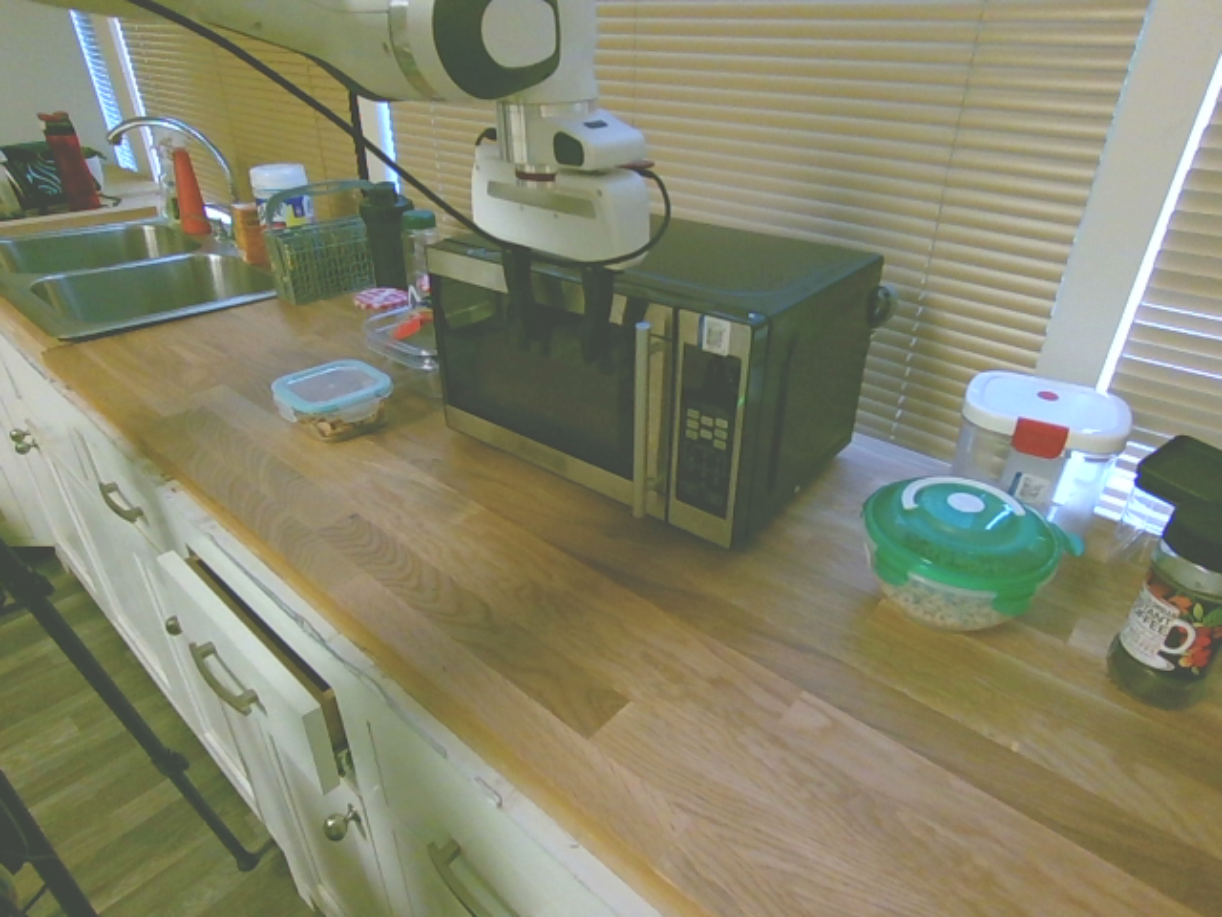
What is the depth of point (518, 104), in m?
0.586
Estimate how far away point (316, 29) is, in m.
0.530
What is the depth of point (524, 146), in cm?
60.1
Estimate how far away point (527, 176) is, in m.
0.627
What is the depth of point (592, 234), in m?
0.618
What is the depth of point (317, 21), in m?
0.529
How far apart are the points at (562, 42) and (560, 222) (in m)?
0.138
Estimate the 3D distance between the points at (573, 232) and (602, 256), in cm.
3.6
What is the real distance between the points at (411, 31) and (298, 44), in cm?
9.4
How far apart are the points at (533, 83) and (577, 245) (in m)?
0.131
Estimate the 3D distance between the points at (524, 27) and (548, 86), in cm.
6.6
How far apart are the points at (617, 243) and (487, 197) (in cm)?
16.8
